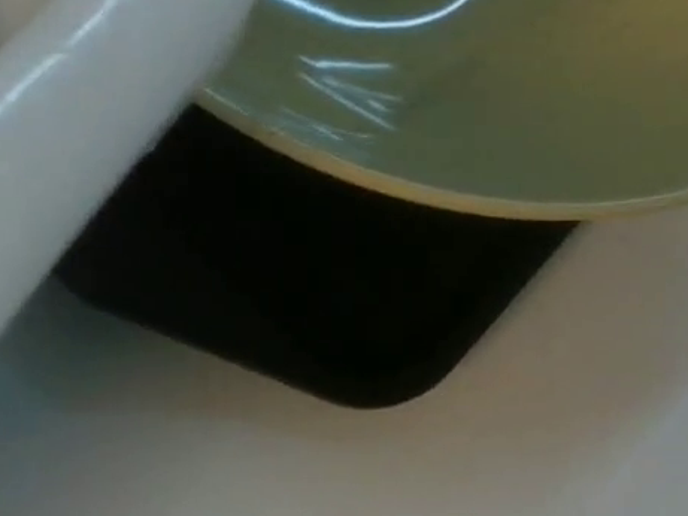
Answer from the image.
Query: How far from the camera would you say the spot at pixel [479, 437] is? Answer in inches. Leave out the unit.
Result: 12.9
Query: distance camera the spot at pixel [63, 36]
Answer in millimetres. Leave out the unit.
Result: 172
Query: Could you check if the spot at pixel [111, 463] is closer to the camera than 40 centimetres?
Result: yes
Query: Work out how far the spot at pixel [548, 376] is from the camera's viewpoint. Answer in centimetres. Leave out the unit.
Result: 33.8
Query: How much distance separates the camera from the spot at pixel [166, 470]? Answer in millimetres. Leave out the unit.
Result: 304
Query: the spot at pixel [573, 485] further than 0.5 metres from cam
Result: no
